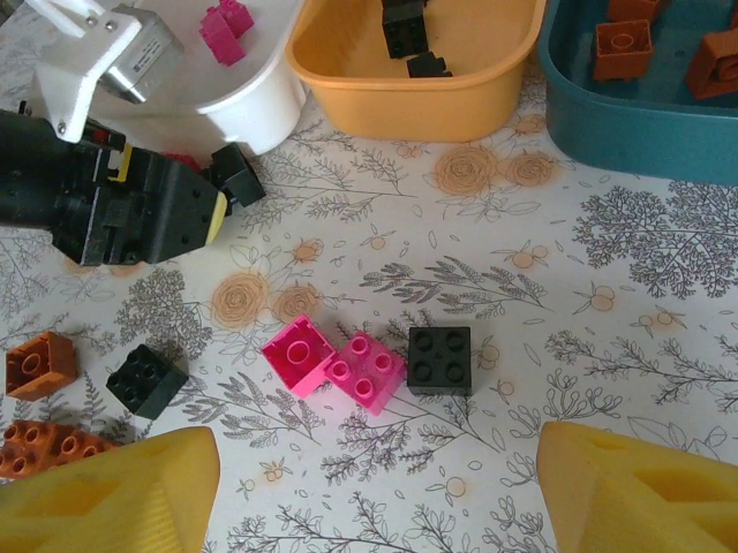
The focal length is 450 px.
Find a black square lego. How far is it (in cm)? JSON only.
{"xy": [439, 360], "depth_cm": 22.7}
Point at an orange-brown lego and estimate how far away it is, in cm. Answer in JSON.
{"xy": [40, 363], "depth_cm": 28.1}
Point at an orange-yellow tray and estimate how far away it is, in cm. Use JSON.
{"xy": [346, 86], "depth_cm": 27.1}
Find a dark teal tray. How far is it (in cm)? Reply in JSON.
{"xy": [646, 133], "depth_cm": 22.9}
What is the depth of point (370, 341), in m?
0.24
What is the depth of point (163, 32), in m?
0.23
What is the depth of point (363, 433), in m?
0.24
